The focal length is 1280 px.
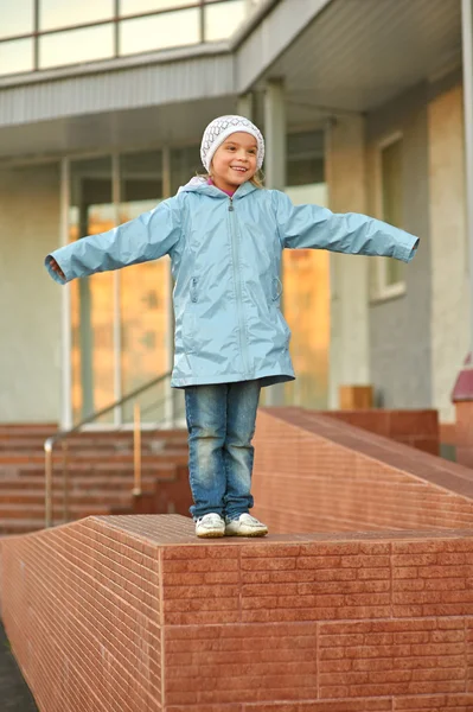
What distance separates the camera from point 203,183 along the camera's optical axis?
472 cm

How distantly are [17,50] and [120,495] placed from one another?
6.81 m

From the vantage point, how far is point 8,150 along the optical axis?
18.0 metres

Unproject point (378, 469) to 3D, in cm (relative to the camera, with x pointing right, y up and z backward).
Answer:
(78, -62, -706)

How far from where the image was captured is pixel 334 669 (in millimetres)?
3986

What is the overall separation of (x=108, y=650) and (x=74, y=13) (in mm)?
13454

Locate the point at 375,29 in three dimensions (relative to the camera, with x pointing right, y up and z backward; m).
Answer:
(1.24, 2.92, -11.45)

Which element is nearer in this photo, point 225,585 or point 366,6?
point 225,585

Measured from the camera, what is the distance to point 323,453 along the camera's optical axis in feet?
27.2

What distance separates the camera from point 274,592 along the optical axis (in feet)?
13.2

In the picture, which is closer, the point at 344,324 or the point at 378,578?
the point at 378,578

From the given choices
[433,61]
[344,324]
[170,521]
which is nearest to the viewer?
[170,521]

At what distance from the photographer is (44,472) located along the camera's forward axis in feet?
48.5

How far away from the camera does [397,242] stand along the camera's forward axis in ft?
15.1

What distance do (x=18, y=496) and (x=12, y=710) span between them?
7.47m

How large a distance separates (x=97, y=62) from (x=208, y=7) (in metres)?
1.61

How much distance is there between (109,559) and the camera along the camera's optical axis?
16.3 feet

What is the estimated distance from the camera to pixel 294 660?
3.97 meters

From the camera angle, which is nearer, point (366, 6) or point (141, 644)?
point (141, 644)

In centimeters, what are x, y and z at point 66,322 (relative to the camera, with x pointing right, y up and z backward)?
(-243, 48, -1836)

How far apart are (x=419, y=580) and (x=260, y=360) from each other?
3.05ft

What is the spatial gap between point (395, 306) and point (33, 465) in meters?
4.61

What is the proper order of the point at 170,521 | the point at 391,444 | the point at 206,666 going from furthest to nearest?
the point at 391,444
the point at 170,521
the point at 206,666
